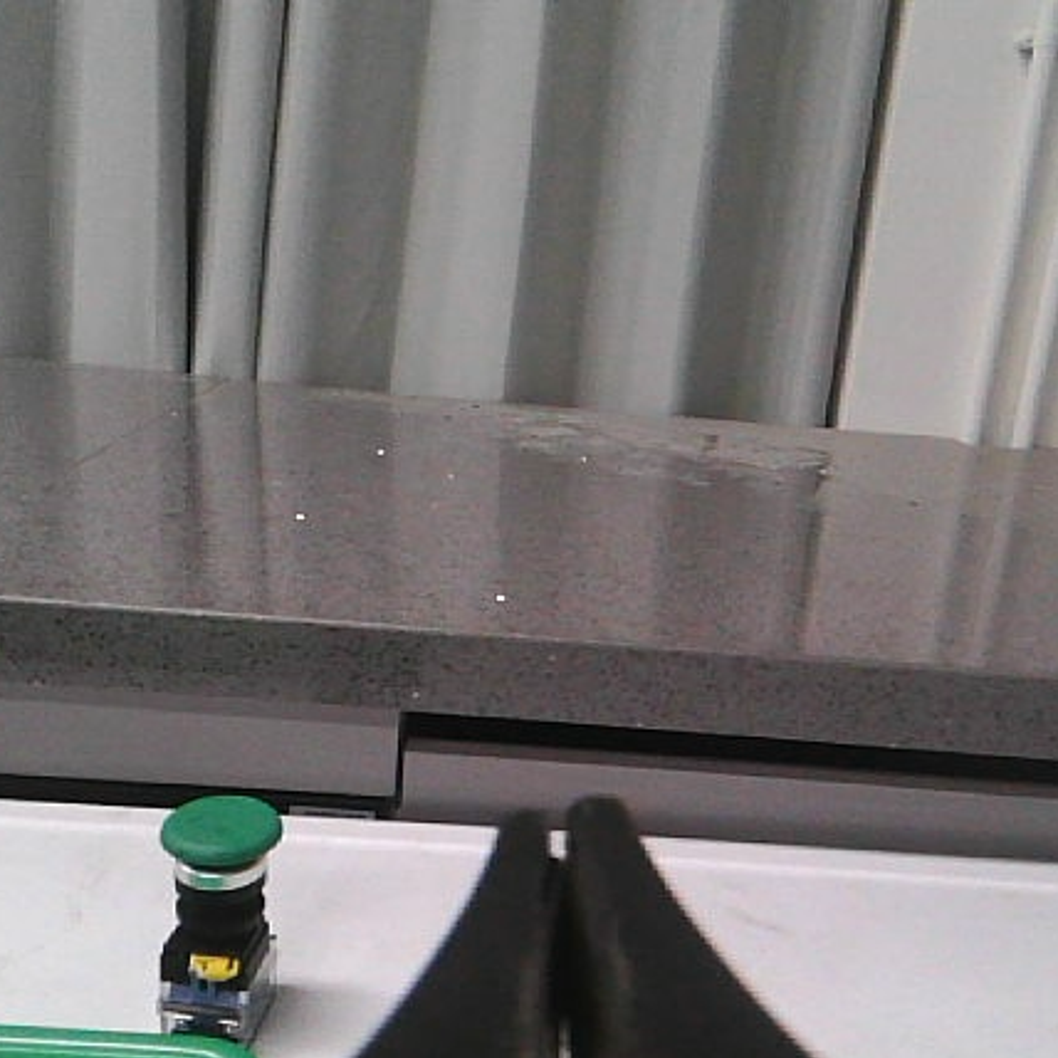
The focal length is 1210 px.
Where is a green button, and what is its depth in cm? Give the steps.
Location: (221, 829)
Endpoints: (161, 833), (280, 833)
Size in pixels = 280 - 161 = 119 px
Real size ≈ 3.7 cm
Depth = focal length · real size / size in pixels = 1210 · 3.7 / 119 = 37.6 cm
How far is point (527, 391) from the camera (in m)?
1.159
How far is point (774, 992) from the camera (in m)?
0.466
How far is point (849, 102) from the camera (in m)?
1.083
